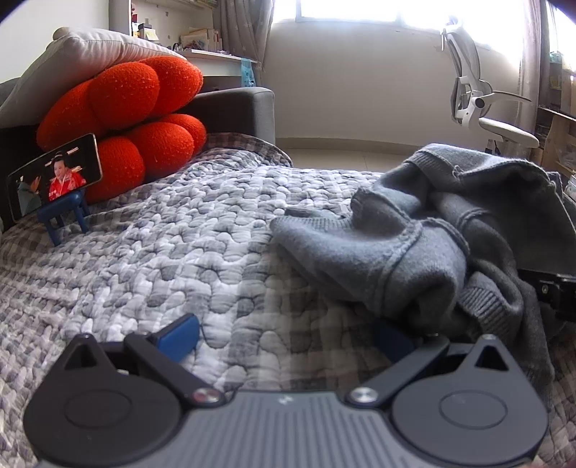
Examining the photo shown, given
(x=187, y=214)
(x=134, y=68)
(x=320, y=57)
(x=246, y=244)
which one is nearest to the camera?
(x=246, y=244)

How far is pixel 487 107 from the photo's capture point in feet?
2.967

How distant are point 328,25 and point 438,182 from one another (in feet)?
6.653

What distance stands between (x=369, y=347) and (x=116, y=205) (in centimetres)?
39.2

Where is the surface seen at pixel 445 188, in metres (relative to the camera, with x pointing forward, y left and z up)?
(0.188, -0.131, 0.053)

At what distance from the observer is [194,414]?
2.07 inches

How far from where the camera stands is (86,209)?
1.075 ft

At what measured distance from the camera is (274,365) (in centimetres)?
13.1

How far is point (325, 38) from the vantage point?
147.8 centimetres

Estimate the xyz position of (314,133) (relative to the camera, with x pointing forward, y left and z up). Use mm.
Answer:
(1926, -226, 927)

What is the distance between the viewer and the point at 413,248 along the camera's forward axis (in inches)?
4.64

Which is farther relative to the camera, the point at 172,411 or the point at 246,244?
the point at 246,244

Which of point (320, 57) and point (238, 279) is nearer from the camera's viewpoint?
point (238, 279)

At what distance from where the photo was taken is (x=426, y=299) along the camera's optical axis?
10.7 centimetres

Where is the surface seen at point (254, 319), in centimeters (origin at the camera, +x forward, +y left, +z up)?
(15.7, 1.8, -3.9)

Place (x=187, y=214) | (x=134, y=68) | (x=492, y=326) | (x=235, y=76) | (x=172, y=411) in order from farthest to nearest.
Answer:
(x=235, y=76) > (x=134, y=68) > (x=187, y=214) > (x=492, y=326) > (x=172, y=411)

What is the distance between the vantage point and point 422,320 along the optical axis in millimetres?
108

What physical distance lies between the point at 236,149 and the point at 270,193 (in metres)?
0.341

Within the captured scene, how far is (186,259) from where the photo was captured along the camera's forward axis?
0.662 feet

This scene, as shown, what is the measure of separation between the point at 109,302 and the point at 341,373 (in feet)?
0.550

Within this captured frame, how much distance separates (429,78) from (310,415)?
7.364 feet

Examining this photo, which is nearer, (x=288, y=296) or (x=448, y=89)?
(x=288, y=296)

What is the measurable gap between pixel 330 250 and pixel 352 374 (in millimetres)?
68
